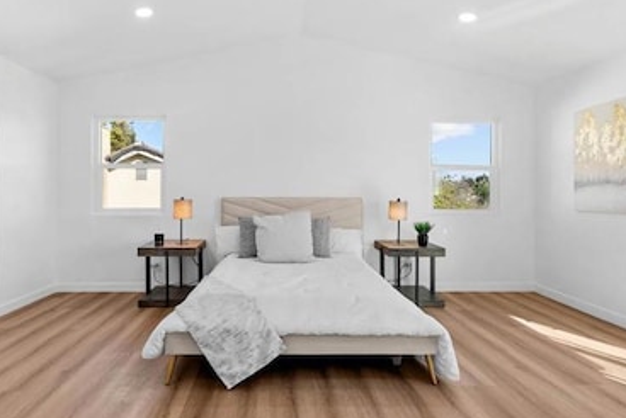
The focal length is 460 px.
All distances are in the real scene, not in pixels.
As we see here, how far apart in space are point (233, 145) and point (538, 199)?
3547 mm

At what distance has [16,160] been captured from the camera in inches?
174

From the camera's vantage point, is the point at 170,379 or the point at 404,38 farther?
the point at 404,38

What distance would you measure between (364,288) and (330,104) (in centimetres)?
278

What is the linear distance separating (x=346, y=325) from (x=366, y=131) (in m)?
3.06

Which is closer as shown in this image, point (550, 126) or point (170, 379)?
point (170, 379)

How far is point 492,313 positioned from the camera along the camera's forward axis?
4477mm

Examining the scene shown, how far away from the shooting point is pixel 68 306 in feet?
14.9

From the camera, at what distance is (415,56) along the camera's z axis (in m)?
5.34

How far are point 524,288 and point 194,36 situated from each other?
4.60 meters

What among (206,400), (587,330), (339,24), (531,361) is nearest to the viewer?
(206,400)

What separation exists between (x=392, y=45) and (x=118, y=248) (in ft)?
12.6

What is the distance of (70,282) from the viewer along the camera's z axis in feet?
17.1

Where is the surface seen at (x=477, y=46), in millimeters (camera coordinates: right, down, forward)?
(1623, -1619, 4684)

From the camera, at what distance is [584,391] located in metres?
2.72

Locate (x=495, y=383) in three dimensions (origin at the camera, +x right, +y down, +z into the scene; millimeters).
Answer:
(1083, 1037, 2827)

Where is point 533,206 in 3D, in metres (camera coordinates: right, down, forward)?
(2.54, -0.03, 5.51)

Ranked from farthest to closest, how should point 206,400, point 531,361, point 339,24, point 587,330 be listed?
point 339,24, point 587,330, point 531,361, point 206,400

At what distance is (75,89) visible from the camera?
5.24 meters

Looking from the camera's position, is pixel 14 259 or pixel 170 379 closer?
pixel 170 379

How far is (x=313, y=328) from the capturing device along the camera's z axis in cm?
279

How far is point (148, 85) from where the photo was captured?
208 inches

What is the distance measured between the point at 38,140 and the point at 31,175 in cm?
41
